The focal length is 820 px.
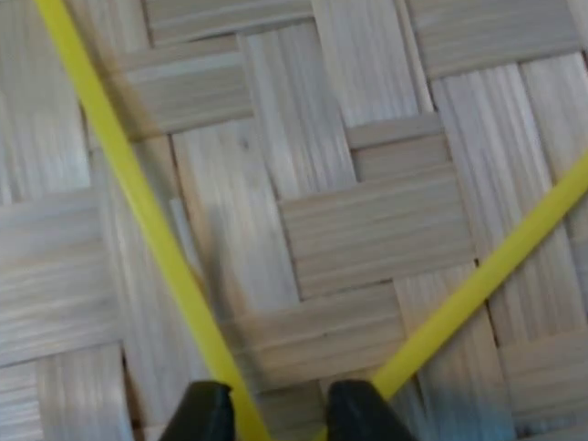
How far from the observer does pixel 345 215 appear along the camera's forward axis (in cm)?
12.7

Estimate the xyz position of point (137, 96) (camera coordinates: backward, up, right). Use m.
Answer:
(-0.137, 0.021, -0.026)

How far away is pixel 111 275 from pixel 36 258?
1.2cm

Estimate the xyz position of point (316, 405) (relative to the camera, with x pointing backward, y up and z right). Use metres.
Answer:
(-0.123, -0.028, 0.003)

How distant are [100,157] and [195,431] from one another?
5.4cm

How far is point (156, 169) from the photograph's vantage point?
0.13m

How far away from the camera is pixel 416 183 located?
0.13 meters

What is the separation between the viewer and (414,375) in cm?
12.3

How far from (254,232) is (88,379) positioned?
35 mm

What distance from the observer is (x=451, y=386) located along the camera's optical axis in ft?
0.40

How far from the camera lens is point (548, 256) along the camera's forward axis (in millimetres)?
126

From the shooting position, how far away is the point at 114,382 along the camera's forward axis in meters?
0.13

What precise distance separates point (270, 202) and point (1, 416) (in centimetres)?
5.4

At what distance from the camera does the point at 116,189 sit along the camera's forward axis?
133 mm

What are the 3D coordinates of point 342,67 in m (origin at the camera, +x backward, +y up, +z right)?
(-0.131, 0.024, 0.008)

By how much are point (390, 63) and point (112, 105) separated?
46 millimetres

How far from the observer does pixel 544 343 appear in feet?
0.41

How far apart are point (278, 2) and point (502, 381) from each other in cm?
6.9
